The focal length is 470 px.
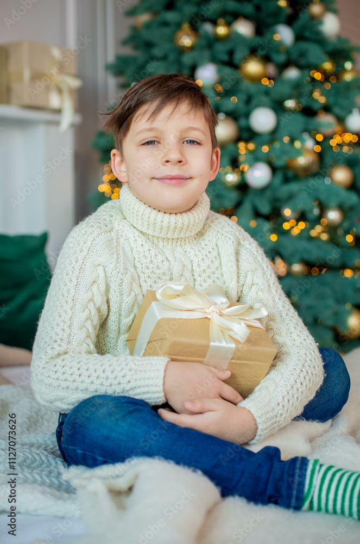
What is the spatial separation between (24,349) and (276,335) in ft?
2.90

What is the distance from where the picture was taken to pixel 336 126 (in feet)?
7.13

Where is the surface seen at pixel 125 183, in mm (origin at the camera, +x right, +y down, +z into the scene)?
(-128, -206, 1102)

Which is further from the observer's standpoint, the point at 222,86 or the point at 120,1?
the point at 120,1

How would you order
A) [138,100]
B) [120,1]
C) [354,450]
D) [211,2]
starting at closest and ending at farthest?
[354,450]
[138,100]
[211,2]
[120,1]

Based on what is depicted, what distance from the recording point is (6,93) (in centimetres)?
206

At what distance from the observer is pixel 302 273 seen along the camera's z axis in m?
2.19

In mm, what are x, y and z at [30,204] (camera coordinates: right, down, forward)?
(-725, -327, 2293)

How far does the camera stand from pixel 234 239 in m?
1.08

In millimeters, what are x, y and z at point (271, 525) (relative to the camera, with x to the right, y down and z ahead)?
(127, 349, 653)

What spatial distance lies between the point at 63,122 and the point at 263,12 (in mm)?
1004

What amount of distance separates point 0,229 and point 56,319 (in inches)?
60.9

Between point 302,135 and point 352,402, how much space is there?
1.28 metres

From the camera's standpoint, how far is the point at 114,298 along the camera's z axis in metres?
0.95

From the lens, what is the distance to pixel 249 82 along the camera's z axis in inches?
79.7

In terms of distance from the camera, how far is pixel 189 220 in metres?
1.02

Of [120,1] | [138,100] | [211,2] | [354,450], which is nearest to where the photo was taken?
[354,450]

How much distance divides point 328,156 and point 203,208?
4.33 feet

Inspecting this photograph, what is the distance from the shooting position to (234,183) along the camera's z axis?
2.04 m

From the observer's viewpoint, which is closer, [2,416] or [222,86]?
[2,416]

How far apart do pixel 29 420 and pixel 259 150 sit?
57.3 inches

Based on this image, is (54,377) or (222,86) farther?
(222,86)

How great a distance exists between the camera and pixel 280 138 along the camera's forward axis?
6.69ft
